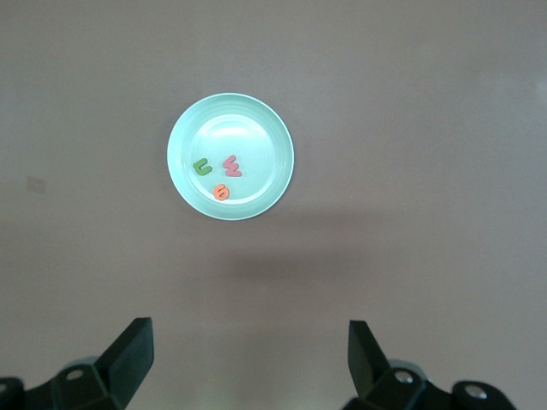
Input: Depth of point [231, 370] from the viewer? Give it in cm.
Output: about 60.4 cm
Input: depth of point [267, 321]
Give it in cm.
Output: about 59.0 cm
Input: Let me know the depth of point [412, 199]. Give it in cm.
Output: about 55.9 cm
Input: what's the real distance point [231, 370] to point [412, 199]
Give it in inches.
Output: about 17.4 in
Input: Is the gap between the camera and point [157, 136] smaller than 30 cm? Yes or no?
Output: no
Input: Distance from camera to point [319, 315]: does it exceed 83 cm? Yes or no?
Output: no
